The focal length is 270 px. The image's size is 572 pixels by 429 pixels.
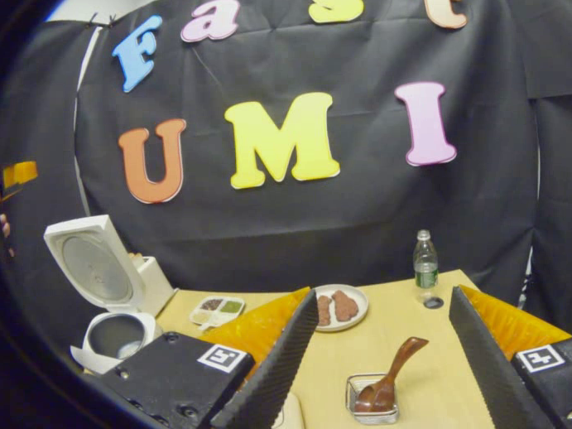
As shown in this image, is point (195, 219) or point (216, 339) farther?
point (195, 219)

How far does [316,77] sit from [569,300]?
126.4cm

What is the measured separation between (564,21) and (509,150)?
0.644m

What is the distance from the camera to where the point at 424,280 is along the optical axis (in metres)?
0.550

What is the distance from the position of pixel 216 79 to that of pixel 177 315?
85.8 centimetres

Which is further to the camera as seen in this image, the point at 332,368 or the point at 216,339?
the point at 332,368

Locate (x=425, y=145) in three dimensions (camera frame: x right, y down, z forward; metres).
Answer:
(0.421, -0.242, 0.704)

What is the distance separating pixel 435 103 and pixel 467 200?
1.264 ft

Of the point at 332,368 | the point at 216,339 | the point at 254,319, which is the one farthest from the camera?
the point at 332,368

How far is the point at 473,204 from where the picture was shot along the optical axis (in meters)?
0.717

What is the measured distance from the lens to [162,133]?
0.828 meters

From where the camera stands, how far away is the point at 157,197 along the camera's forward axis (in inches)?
34.35

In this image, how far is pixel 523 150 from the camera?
616 millimetres

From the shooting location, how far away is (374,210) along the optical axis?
777 millimetres

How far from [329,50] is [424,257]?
780mm

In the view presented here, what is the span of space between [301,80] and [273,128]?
0.655 feet

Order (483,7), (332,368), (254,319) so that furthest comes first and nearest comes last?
(483,7)
(332,368)
(254,319)

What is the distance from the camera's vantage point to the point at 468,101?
64.9 centimetres

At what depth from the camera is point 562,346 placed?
0.040m

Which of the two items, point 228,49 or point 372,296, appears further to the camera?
point 228,49

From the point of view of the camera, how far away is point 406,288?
662 mm

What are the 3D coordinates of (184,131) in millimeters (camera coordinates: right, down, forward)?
(-376, -298, 831)

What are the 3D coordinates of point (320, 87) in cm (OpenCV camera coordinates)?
(8.4, -45.5, 75.5)
